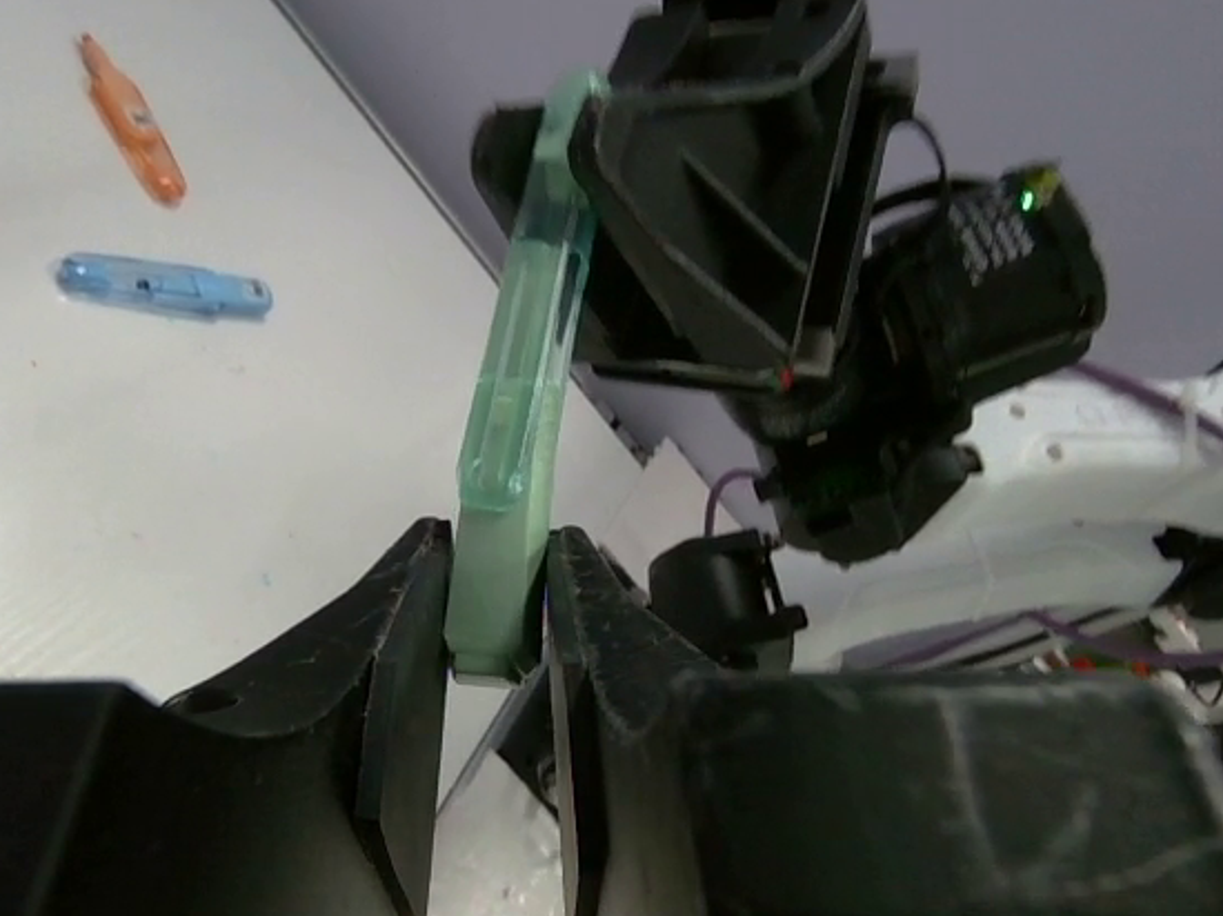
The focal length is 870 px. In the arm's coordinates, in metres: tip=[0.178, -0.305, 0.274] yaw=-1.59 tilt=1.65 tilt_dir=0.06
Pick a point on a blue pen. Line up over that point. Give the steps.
Blue pen: at (105, 276)
Going straight down, the gripper lands at: (499, 538)
Gap right in the picture ≈ -0.067 m
Gap up in the picture ≈ 0.273 m
Picture right, in the arm's axes = (cos(yaw), sin(yaw)) = (cos(-1.59), sin(-1.59)) = (-0.019, -1.000)
Picture up, in the arm's axes = (-sin(yaw), cos(yaw)) = (1.000, -0.019)
Move = gap right · picture right + gap up · picture up = -0.067 · (-0.019, -1.000) + 0.273 · (1.000, -0.019) = (0.274, 0.062) m
Target = tip + move = (0.178, -0.305) + (0.274, 0.062) = (0.452, -0.243) m
Length of the move = √(0.274² + 0.062²) = 0.281 m
Lined up already (within 0.02 m)? 0.281 ≥ 0.02, so no
